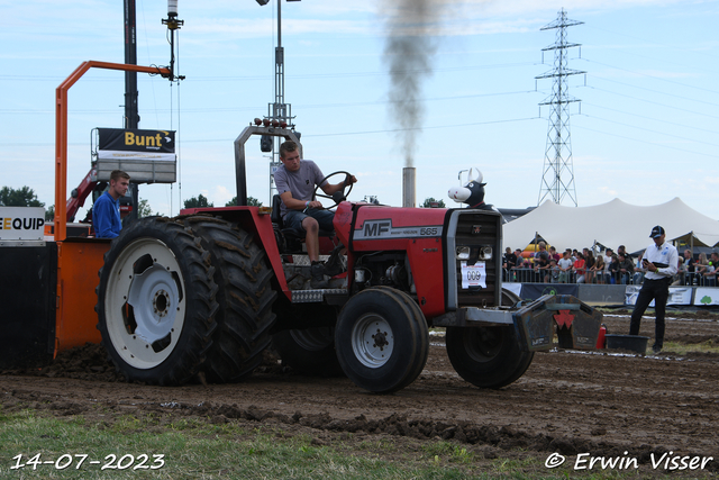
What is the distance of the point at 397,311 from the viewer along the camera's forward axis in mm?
6348

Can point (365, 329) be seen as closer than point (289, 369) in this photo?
Yes

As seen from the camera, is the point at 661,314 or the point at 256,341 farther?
the point at 661,314

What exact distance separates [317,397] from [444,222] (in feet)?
5.82

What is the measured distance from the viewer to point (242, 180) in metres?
7.95

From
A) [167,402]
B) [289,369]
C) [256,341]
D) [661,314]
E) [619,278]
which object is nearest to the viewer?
[167,402]

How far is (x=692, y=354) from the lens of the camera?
11.1m

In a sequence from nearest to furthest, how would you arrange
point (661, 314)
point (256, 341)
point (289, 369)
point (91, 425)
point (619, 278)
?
point (91, 425) < point (256, 341) < point (289, 369) < point (661, 314) < point (619, 278)

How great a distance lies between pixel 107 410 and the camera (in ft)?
18.4

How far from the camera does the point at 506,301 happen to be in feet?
24.1

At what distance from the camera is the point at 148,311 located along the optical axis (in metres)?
7.68

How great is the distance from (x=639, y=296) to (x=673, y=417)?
6.45 metres

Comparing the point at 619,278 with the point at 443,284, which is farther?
the point at 619,278

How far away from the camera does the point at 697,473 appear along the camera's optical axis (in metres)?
3.89

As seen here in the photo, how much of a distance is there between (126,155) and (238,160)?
2282 centimetres

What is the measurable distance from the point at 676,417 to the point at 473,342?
2106mm

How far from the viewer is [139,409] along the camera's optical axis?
568 cm

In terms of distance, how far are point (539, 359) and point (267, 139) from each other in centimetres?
433

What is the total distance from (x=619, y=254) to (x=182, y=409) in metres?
17.6

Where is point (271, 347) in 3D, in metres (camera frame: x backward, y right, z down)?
(-8.75, -0.95, 1.16)

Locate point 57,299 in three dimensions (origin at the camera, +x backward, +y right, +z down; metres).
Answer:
(-8.09, -2.99, 0.59)

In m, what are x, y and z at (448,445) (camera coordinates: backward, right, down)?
(-4.49, 0.49, 1.13)

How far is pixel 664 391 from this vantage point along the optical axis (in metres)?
7.27
